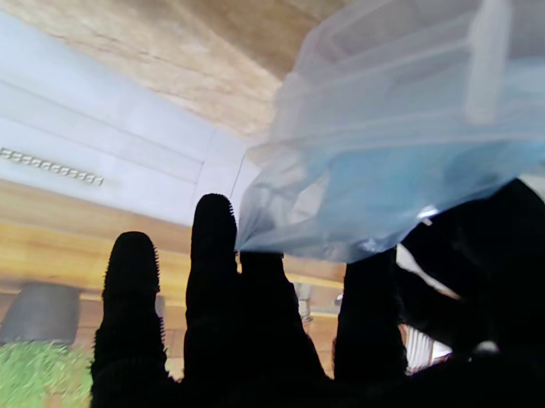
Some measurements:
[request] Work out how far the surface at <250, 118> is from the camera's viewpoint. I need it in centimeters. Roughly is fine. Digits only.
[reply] 28
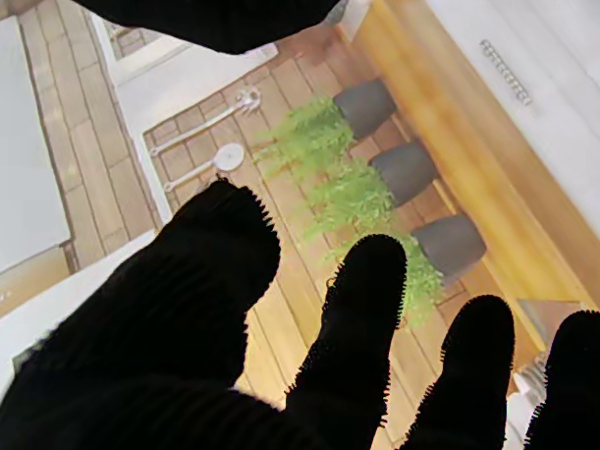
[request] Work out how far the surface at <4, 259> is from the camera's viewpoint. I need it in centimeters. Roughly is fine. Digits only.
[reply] 61
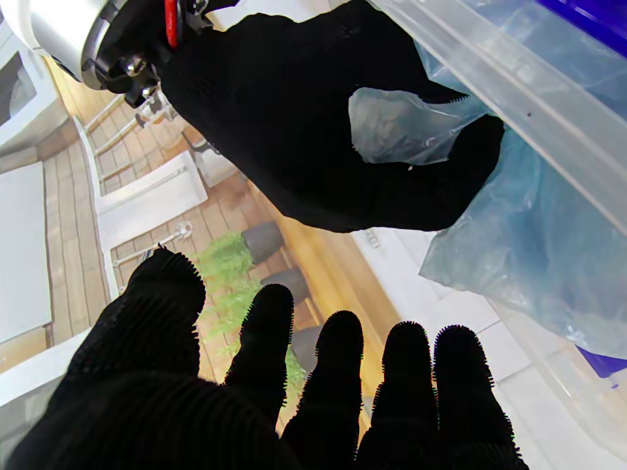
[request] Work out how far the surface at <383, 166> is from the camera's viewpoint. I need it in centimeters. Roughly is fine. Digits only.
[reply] 16
